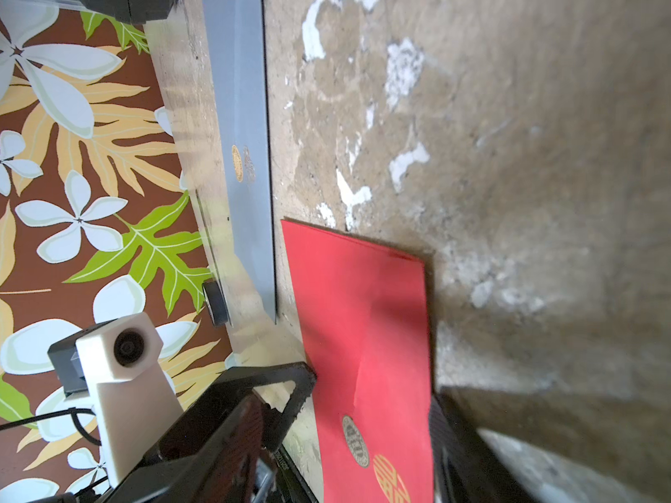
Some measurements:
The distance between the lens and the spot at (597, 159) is 46 millimeters.
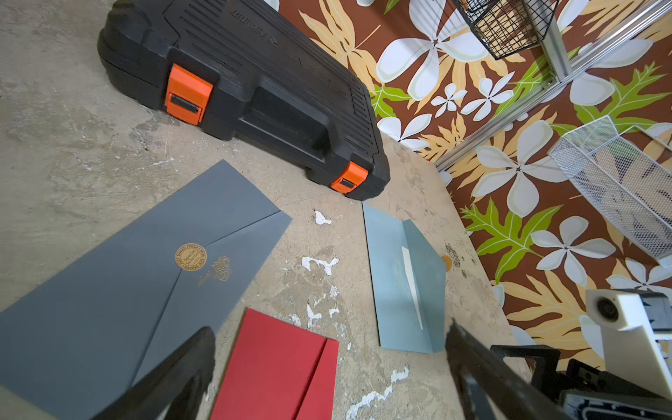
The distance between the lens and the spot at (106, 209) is 193 millimeters.
